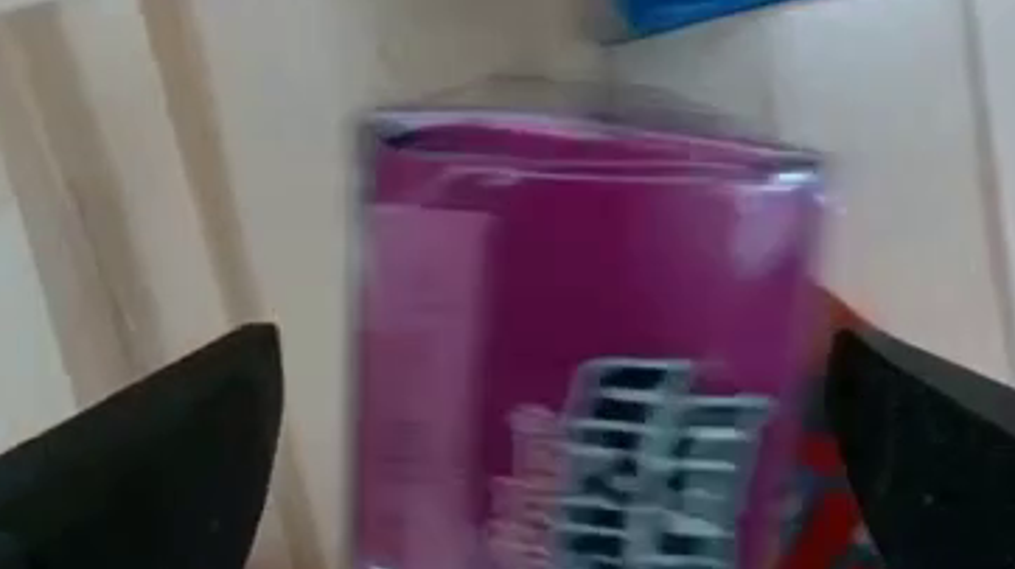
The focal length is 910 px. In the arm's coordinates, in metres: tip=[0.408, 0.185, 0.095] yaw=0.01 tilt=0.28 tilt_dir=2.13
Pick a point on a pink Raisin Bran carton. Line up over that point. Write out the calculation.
Pink Raisin Bran carton: pixel (587, 253)
Going straight down, the gripper lands at: (554, 364)
Gap right in the image: about 0.004 m
Gap up in the image: about 0.019 m
Image right, in the arm's axes = (cos(yaw), sin(yaw)) = (cos(0.01), sin(0.01)) = (1.000, 0.010)
Image up, in the arm's axes = (-sin(yaw), cos(yaw)) = (-0.010, 1.000)
Move = gap right * image right + gap up * image up = 0.004 * (1.000, 0.010) + 0.019 * (-0.010, 1.000) = (0.004, 0.019) m
Goal = tip + move = (0.408, 0.185) + (0.004, 0.019) = (0.412, 0.204) m
Distance to move = sqrt(0.004^2 + 0.019^2) = 0.019 m
Lined up to begin with (within 0.02 m)? 0.019 < 0.02, so yes
